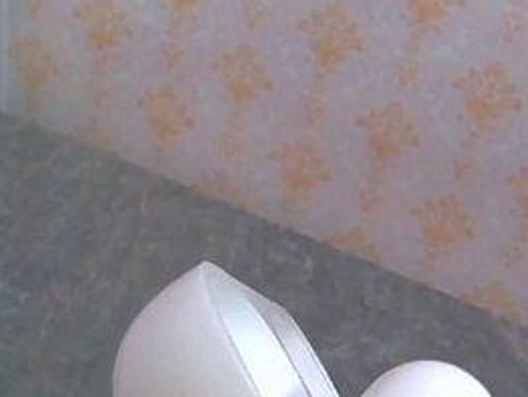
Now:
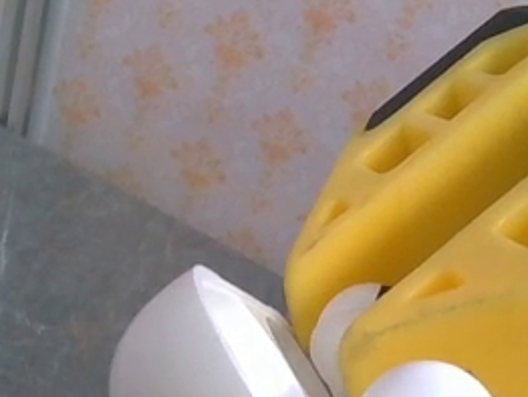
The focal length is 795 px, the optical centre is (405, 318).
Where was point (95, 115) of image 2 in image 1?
[54, 74]
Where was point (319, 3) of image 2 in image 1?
out of view
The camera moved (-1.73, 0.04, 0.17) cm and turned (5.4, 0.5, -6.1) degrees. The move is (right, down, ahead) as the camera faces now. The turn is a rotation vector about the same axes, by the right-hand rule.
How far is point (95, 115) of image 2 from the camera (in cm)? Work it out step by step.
Match in image 1: (54, 74)
Lens distortion: small
With the camera's turn undone = (54, 74) rotated by (-5.4, -0.5, 6.1) degrees = (78, 118)
Parallax in x = 78 - 95 = -17 px
Pixels from centre = 78 - 405 = -327 px
Depth = (focal length × move right - pixels from centre × move ahead) / parallax = (795 × (-1.73) - (-327) × 0.17) / (-17) = (-1375.35 - (-55.59)) / (-17) = -1319.76 / (-17) = 77.6 cm
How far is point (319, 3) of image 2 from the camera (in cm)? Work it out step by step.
Match in image 1: out of view, so can't triangulate
Depth by eye ≈ 67.0 cm
